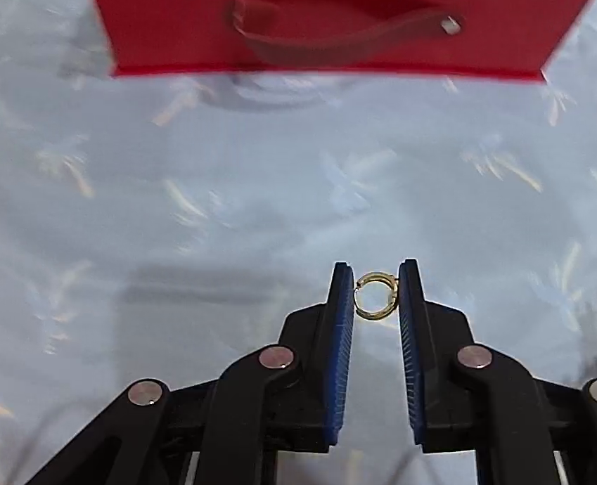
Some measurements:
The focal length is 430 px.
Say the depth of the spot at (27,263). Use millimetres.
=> 204 millimetres.
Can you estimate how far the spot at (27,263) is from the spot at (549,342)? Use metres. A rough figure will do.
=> Close to 0.27 metres.
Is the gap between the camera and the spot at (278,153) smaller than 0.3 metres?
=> yes
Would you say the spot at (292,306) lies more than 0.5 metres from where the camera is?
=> no
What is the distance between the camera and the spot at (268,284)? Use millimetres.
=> It's roughly 206 millimetres from the lens.
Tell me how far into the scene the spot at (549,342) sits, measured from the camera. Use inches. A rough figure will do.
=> Depth: 7 inches.
